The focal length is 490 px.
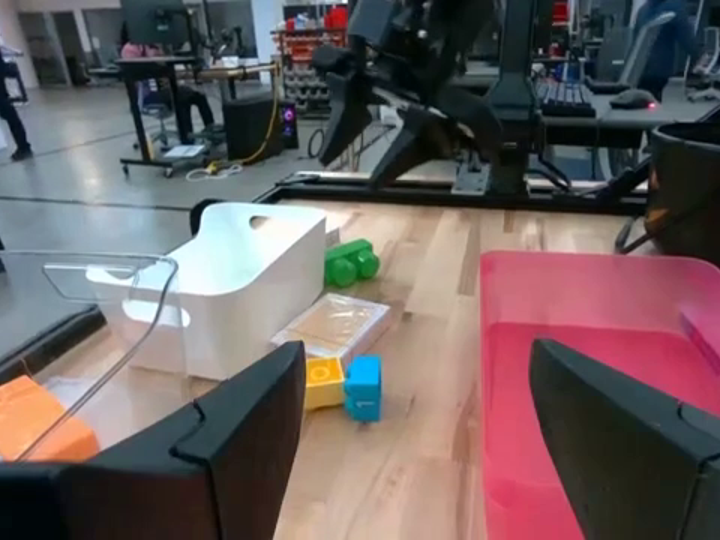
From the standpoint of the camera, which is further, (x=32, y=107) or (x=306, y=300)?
(x=32, y=107)

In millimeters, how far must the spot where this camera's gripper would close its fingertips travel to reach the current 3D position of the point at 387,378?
274

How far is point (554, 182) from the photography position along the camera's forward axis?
28.82 inches

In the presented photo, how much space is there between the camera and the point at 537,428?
0.317 m

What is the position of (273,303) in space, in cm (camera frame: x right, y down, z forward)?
(-7.0, 2.8, 39.9)

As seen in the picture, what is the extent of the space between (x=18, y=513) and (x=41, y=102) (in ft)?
23.968

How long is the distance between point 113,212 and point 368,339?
341.8 cm

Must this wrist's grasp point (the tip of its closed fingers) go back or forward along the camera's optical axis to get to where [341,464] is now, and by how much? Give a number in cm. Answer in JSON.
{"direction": "forward", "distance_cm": 19.2}

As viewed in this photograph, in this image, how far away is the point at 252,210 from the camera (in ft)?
1.735

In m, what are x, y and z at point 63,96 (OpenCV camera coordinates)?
(-3.548, -2.078, 5.921)

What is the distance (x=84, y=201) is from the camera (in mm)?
3567

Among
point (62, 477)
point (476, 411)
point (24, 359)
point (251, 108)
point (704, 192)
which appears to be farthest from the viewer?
point (251, 108)

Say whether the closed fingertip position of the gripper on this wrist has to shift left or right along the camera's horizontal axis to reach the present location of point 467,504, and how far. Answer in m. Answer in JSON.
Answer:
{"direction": "right", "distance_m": 0.047}

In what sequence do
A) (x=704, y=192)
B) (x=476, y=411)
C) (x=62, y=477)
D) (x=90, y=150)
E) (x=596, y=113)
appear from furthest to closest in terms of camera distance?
(x=90, y=150)
(x=596, y=113)
(x=704, y=192)
(x=476, y=411)
(x=62, y=477)

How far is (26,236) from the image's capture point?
9.986 ft

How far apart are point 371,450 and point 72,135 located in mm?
6050

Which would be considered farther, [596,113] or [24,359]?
[596,113]

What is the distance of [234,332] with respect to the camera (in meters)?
0.361

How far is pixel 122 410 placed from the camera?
35.6cm

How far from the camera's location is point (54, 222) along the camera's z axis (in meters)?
3.215

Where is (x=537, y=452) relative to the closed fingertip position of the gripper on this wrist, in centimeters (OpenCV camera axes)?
(9.8, 9.4, 18.9)

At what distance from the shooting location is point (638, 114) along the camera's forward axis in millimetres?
1074

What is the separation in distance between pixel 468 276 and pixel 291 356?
44.8 centimetres

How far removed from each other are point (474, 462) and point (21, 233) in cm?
354.1

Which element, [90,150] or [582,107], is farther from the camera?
[90,150]

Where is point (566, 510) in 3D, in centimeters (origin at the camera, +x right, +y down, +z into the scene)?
(8.9, 10.4, 20.5)

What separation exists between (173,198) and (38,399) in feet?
11.429
